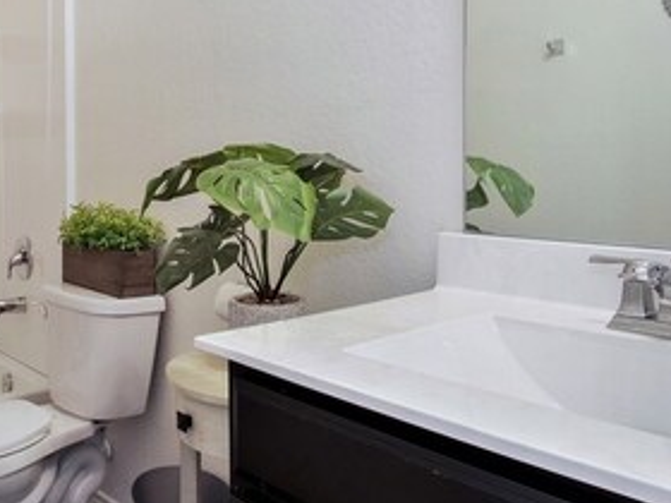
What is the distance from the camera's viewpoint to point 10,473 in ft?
5.70

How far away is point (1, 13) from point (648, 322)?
2553 mm

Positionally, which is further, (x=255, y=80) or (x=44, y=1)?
(x=44, y=1)

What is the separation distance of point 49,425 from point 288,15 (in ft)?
3.99

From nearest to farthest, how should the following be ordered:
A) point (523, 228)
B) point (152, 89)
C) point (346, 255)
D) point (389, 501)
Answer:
point (389, 501) → point (523, 228) → point (346, 255) → point (152, 89)

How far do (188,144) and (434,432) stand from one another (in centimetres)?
132

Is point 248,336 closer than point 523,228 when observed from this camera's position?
Yes

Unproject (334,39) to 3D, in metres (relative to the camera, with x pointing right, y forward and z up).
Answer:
(0.00, 1.55, 0.46)

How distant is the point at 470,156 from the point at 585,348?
413mm

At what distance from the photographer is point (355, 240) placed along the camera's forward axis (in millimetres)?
1567

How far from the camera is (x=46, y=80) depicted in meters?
2.42

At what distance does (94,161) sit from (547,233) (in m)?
1.52

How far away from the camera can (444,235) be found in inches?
55.2

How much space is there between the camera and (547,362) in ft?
3.79

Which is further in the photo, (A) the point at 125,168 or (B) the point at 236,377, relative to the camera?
(A) the point at 125,168

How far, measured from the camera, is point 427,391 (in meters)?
0.87

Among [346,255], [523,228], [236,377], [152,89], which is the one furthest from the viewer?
[152,89]

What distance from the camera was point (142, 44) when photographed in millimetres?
2047

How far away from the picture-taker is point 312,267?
165 cm

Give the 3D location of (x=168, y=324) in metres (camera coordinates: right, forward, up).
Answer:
(-0.47, 2.02, -0.20)

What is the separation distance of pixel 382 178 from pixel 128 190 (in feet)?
3.22

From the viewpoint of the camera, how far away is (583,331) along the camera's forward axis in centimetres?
112

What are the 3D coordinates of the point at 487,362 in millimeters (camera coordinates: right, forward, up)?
(217, 1170, -159)
